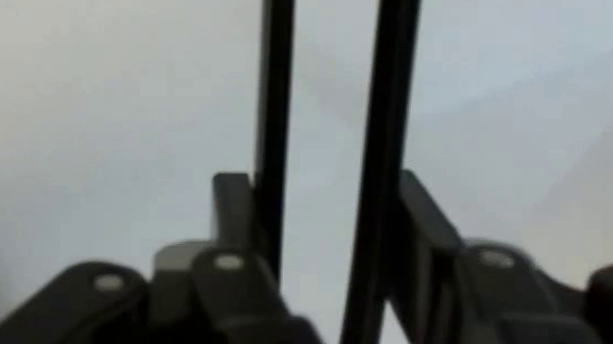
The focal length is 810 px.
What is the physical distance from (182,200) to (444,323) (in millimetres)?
211

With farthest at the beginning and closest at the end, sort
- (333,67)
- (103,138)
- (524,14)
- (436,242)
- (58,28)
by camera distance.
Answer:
(524,14), (333,67), (103,138), (58,28), (436,242)

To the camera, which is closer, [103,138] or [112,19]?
[112,19]

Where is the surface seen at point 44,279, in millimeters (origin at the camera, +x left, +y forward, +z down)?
(105, 317, 44)

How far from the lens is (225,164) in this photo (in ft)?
1.114

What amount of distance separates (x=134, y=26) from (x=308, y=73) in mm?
88

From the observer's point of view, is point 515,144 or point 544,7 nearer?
point 544,7

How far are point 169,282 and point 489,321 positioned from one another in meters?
0.047

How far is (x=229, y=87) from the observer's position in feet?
1.022

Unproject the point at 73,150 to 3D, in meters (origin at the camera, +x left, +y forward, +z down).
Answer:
(0.084, 0.285, -0.008)

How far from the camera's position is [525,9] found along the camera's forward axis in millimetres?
395

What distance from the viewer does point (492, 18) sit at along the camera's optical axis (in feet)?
1.259

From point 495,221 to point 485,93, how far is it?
12.1 centimetres

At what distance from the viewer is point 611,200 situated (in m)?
0.594

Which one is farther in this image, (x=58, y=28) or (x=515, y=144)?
(x=515, y=144)

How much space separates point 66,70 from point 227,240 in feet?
0.478

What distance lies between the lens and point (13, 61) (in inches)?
9.76

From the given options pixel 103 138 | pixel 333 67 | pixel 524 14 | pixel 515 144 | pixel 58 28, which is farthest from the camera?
pixel 515 144

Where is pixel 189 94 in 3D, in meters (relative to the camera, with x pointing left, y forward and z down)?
(0.044, 0.302, -0.029)

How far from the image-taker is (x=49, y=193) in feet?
0.956

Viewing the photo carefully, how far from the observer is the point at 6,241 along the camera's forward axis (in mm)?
293

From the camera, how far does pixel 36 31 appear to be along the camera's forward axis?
0.246 m

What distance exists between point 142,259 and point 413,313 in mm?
212
